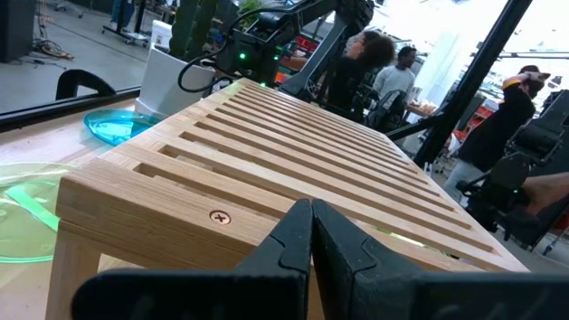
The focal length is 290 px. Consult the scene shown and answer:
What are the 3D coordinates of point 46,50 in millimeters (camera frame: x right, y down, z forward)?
(-2794, -1292, 3430)

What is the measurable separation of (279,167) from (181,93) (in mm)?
481

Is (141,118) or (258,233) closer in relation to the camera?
(258,233)

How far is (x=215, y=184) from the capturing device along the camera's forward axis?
0.463ft

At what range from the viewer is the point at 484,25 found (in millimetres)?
3951

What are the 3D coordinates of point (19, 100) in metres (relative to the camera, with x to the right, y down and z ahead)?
(-2.081, -0.466, 2.293)

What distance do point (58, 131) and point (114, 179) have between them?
426 mm

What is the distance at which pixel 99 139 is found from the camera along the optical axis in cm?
46.0

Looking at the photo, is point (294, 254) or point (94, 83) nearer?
point (294, 254)

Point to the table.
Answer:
[417,109]

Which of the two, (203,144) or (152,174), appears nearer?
(152,174)

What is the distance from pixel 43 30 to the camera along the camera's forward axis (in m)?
3.68

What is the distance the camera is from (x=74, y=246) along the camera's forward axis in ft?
0.37

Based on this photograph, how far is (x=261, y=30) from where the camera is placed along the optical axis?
581 millimetres

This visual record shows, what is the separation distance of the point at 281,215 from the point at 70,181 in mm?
87

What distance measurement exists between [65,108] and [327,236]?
1.909 ft

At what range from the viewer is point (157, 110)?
0.60m

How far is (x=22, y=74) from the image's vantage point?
2.72m
